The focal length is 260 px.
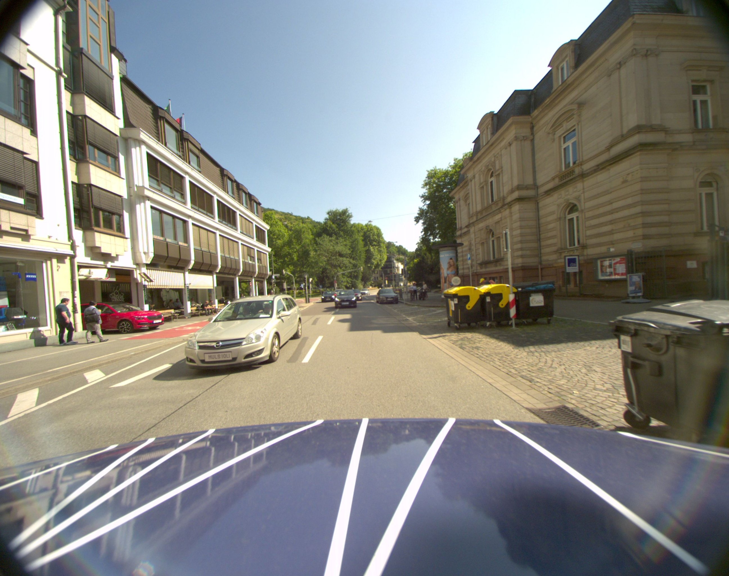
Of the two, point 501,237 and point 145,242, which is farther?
point 501,237

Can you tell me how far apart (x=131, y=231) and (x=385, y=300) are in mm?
17847

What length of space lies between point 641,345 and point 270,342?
536cm

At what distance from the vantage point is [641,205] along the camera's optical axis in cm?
1110

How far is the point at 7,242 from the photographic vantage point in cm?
900

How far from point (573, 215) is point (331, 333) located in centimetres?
1606

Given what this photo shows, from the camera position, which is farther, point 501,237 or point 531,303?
point 501,237

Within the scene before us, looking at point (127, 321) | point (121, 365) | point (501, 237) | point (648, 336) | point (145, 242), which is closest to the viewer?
point (648, 336)

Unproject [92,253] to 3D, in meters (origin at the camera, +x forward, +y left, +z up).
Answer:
(12.41, 13.27, 1.82)

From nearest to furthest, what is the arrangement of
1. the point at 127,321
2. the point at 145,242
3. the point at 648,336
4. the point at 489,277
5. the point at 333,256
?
1. the point at 648,336
2. the point at 127,321
3. the point at 145,242
4. the point at 489,277
5. the point at 333,256

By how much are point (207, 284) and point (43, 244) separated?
12.2 m

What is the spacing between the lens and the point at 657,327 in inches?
98.9

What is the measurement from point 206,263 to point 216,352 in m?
19.6

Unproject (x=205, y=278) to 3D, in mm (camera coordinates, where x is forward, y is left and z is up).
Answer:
(21822, 13698, 1083)

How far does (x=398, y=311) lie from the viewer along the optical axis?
1715 cm

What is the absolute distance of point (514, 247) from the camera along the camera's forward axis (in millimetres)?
18036

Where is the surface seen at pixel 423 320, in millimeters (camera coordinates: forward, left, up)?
(12593, -2852, -1437)

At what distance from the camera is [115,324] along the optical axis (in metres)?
12.1

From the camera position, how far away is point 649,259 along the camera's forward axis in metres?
10.7

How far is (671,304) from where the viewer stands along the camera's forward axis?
32.9ft

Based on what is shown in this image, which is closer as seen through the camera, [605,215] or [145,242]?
[605,215]

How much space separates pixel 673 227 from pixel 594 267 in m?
3.04

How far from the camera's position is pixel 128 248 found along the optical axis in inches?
576
